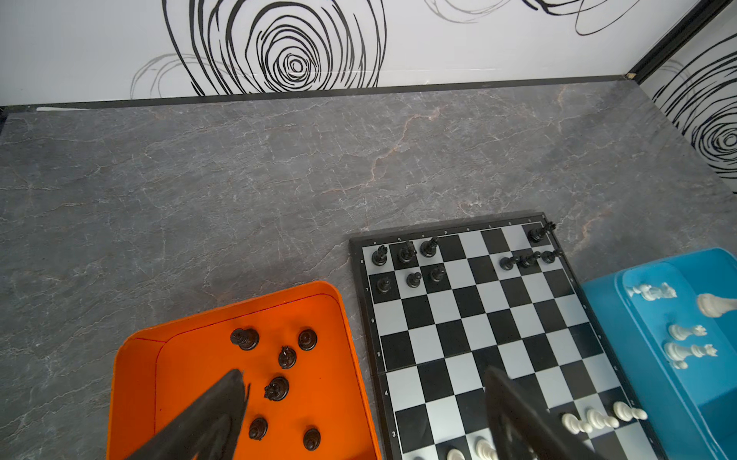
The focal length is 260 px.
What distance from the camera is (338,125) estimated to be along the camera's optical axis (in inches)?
16.01

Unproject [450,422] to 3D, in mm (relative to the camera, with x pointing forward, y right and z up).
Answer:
(248, 81, -169)

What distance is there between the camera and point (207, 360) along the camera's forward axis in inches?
10.07

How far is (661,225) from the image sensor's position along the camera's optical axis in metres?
0.406

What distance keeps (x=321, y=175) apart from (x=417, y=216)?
145mm

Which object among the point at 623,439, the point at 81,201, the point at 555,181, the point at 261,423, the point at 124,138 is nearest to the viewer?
the point at 261,423

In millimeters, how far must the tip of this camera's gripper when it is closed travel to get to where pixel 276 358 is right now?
203

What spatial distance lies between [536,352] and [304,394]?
0.829 ft

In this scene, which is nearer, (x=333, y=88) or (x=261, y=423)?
(x=261, y=423)

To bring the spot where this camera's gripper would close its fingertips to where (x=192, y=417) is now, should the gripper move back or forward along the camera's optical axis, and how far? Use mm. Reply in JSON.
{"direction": "back", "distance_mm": 25}

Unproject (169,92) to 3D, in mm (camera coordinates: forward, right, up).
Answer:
(410, -313, 211)

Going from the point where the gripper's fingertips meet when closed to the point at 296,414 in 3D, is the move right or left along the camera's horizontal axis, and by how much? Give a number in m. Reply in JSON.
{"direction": "left", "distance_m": 0.066}

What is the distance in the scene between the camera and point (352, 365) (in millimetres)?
269

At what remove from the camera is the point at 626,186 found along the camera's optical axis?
43.1 centimetres

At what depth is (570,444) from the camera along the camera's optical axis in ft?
0.197

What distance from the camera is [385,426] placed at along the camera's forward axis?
0.242m

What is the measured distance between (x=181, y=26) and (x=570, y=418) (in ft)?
2.100

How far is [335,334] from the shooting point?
27.9 centimetres

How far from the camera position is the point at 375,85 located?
1.590 ft

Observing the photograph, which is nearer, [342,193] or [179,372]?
[179,372]

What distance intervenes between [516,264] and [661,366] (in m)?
0.155

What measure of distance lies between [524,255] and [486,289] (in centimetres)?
7.0

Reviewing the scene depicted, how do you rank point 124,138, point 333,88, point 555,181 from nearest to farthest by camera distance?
point 124,138 < point 555,181 < point 333,88

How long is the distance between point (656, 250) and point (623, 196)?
0.294 ft

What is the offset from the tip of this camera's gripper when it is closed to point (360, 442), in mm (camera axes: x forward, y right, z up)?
(149, -5, -133)

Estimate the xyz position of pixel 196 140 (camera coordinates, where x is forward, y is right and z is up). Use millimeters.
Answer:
(364, -239, 124)

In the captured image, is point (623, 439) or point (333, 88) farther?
point (333, 88)
